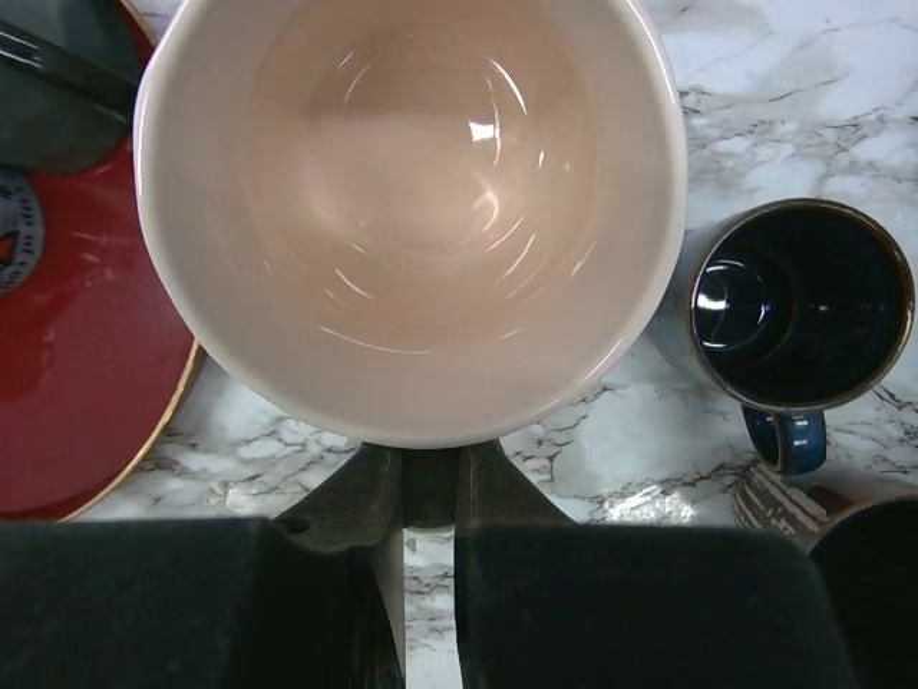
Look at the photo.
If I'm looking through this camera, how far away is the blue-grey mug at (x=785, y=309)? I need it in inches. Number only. 8.6
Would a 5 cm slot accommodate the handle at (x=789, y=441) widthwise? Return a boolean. true
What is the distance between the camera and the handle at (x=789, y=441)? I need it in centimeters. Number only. 17.5
